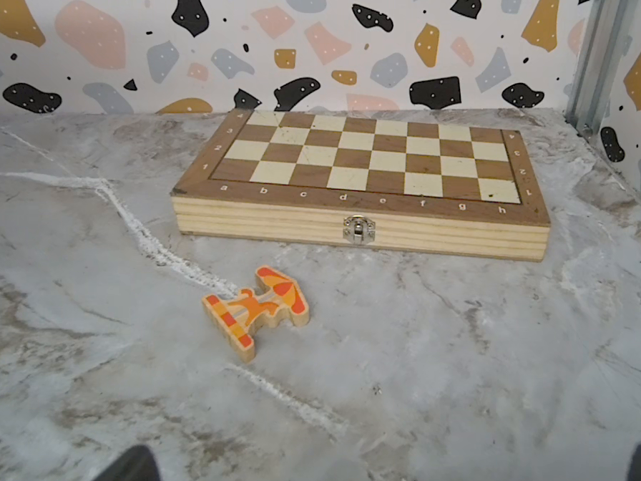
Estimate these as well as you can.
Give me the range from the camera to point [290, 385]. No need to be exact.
24 cm.
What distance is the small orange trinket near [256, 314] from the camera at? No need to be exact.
27 cm.
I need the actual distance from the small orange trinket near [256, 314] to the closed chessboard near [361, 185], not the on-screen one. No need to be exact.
11 cm.
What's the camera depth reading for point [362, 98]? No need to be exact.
50 cm.
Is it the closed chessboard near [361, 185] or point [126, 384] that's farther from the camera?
The closed chessboard near [361, 185].
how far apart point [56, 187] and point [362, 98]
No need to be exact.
28 cm.
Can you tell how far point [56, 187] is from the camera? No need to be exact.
38 cm.
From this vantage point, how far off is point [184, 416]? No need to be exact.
24 cm.
